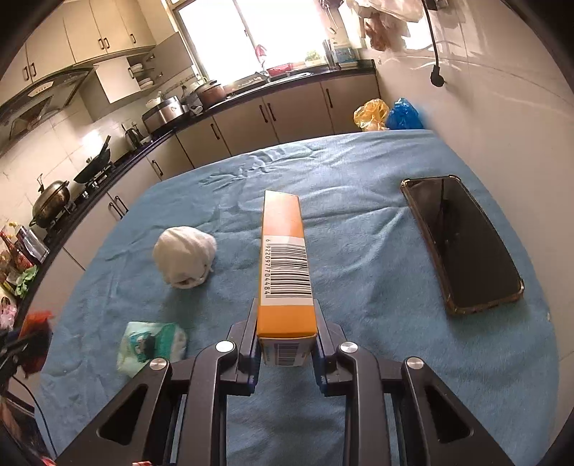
> teleop here, will the orange carton seen at (286, 314) fit between the pads at 3.7 centimetres open?
Yes.
> Taking depth into account, what's the distance between the orange carton seen at (286, 314) and the dark phone seen at (459, 256) in cm? Round it. Leave out the unit.
15
